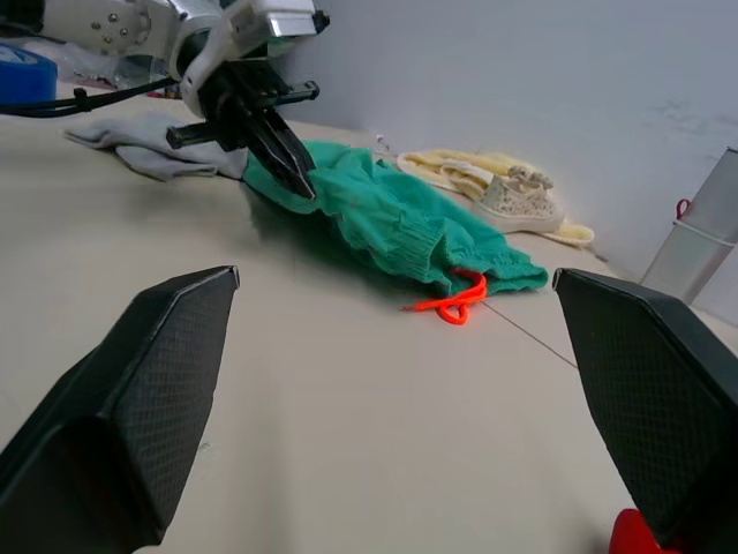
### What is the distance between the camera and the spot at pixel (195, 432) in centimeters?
7.8

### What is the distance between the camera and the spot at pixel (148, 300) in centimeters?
7.2

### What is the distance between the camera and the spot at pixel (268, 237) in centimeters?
36.1

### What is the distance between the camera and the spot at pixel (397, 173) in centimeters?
50.8

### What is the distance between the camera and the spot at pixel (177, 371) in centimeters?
7.0

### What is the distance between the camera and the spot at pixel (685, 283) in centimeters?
57.4

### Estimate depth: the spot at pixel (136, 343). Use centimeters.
6.3

